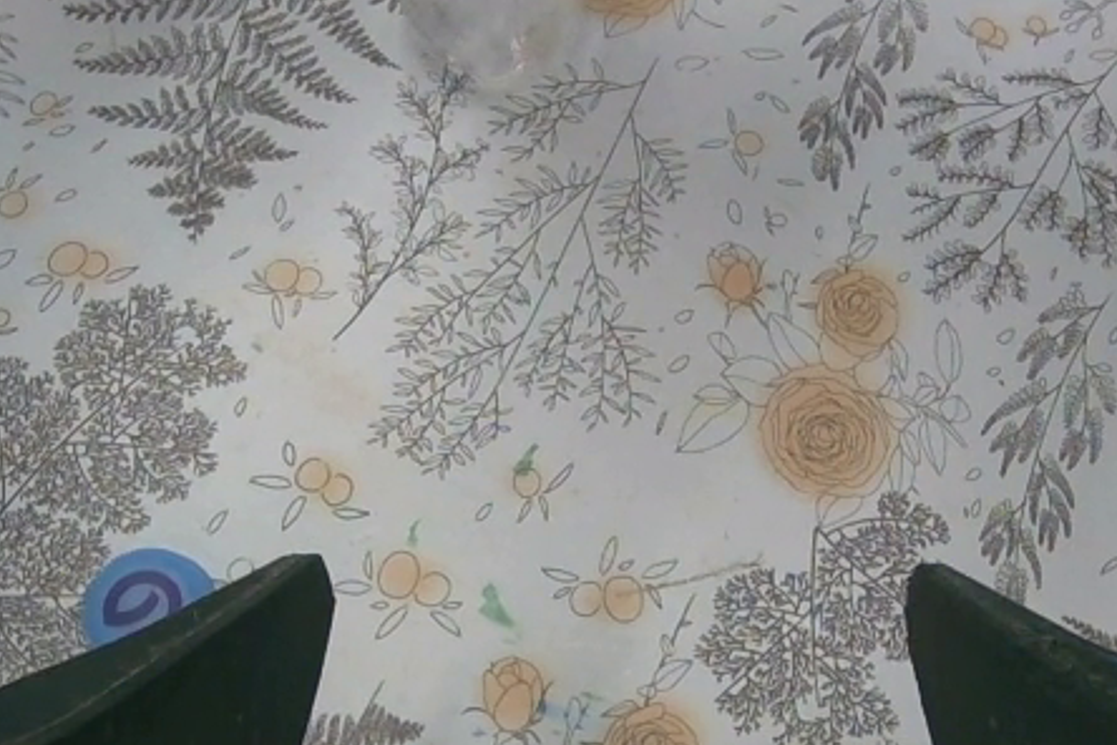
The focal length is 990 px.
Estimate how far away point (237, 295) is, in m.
0.282
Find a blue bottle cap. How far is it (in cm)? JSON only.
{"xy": [144, 582], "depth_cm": 24.9}
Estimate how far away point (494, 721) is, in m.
0.259
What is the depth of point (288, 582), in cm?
13.4
